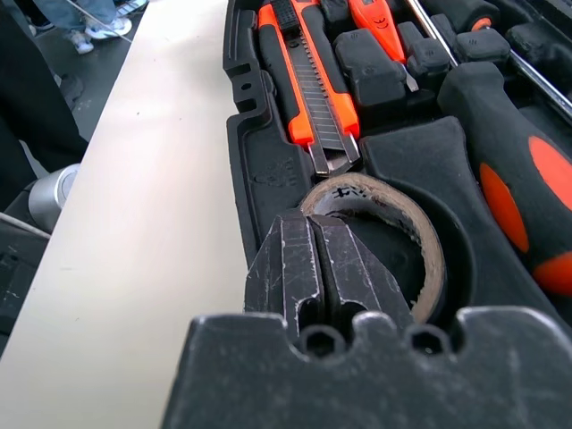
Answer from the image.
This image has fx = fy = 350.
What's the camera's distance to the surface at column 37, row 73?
81.6 centimeters

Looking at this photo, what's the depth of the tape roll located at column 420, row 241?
10.1 centimeters

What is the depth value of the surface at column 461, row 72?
13.9 centimeters

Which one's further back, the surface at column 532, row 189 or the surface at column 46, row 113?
the surface at column 46, row 113

